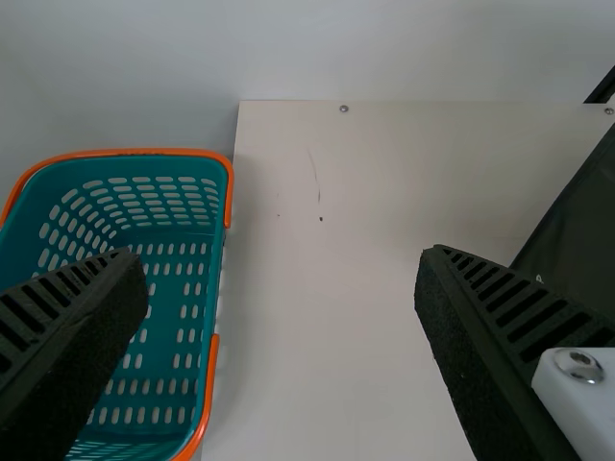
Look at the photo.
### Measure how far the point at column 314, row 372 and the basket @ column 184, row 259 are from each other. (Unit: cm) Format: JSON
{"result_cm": 31.4}

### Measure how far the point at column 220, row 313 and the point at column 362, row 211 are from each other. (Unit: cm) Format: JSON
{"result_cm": 22.9}

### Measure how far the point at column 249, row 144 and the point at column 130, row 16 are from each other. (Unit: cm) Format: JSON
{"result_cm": 22.9}

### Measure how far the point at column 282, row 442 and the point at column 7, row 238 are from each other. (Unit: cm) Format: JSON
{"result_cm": 38.1}

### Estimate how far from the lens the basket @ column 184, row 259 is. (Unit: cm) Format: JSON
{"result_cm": 62.2}

